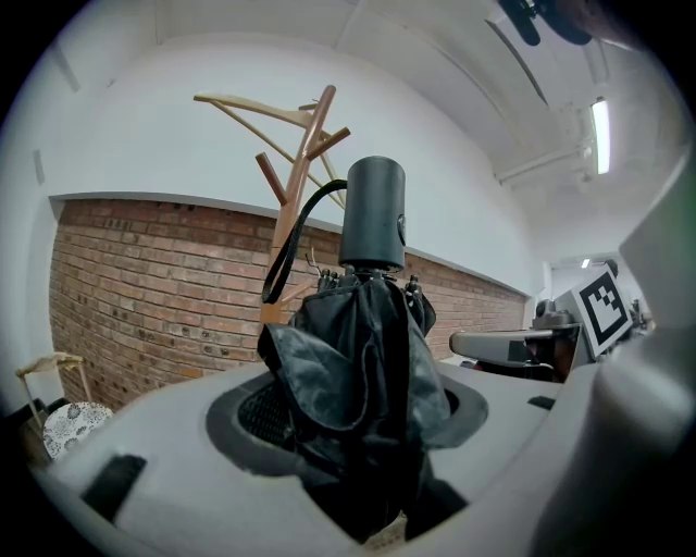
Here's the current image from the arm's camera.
- How far into the scene is the spot at (x=266, y=163), counting from the camera?
- ~199 millimeters.
- Do you have the folded black umbrella in sight?
- Yes.
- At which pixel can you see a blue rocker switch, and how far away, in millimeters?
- I can't answer that: there isn't a blue rocker switch in the photo.
- Locate a wooden coat stand with one point.
- (x=296, y=207)
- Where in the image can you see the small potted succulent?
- I don't see the small potted succulent anywhere in the frame.
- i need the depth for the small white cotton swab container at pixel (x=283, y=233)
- This image doesn't seem to have a small white cotton swab container in it.
